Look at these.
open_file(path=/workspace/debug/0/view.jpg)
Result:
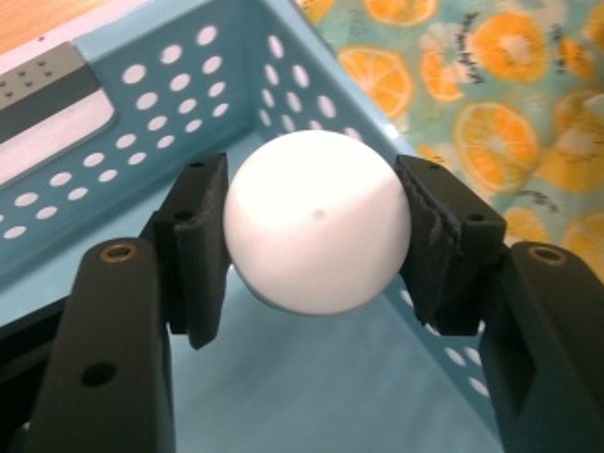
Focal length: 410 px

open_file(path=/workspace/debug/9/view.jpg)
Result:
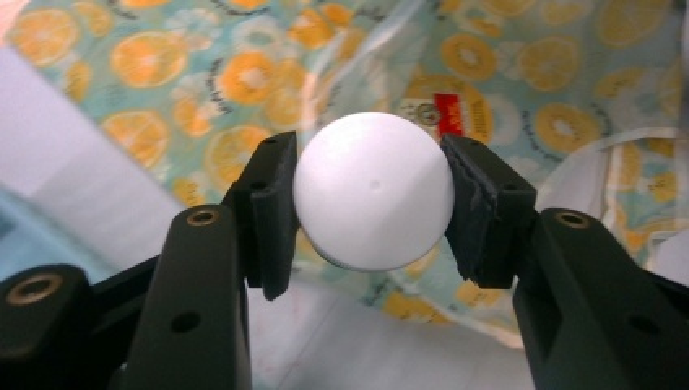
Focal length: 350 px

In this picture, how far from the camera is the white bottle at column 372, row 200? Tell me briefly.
Roughly 3.1 inches from the viewpoint.
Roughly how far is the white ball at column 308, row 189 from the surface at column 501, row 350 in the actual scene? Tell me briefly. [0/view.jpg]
About 1.8 inches.
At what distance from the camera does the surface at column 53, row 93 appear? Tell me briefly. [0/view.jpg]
Depth: 4.9 inches.
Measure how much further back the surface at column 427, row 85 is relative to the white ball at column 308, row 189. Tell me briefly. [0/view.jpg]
Roughly 5.8 inches.
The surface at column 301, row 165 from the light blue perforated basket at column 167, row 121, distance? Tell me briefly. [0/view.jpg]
Around 4.4 inches, point to point.
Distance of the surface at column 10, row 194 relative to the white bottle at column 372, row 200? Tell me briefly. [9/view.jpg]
roughly 10.0 inches
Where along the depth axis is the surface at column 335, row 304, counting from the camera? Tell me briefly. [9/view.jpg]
8.5 inches from the camera.
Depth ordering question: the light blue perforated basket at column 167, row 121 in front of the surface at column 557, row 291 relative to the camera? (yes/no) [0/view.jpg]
no
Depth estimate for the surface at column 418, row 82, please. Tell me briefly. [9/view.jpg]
9.9 inches from the camera.
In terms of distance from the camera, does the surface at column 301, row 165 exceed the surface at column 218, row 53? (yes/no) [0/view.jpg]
no
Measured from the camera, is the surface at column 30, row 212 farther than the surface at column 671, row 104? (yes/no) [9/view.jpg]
no
